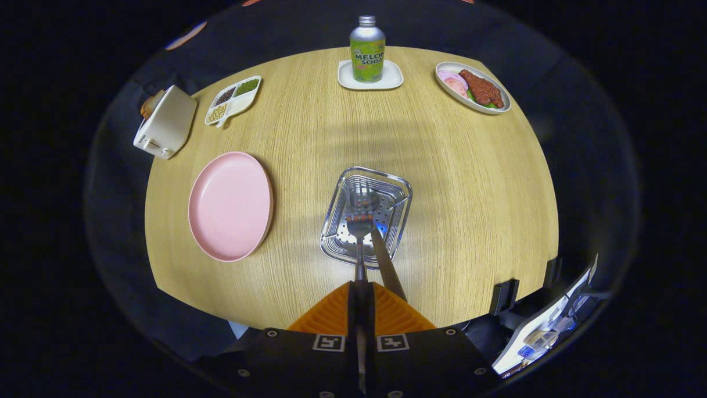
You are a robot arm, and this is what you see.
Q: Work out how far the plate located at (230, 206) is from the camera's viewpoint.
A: Its depth is about 29.4cm.
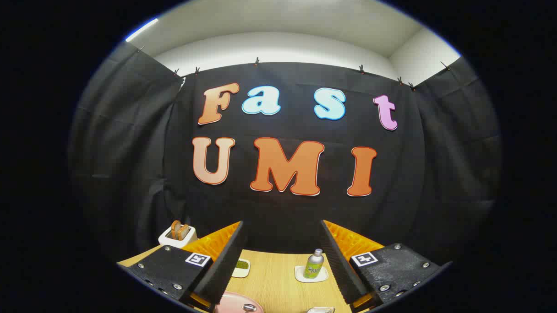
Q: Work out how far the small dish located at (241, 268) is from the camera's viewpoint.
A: Its depth is about 45.1cm.
